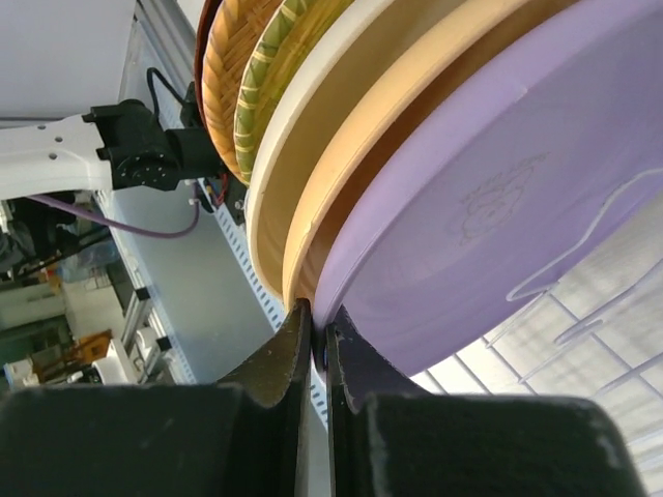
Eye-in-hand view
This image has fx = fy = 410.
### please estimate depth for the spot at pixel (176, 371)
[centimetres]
86.4 centimetres

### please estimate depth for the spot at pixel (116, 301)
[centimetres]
432.1 centimetres

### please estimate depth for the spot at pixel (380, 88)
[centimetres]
10.4 centimetres

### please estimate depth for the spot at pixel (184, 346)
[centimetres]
79.5 centimetres

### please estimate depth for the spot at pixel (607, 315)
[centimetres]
25.1 centimetres

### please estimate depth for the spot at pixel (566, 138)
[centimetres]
14.8 centimetres

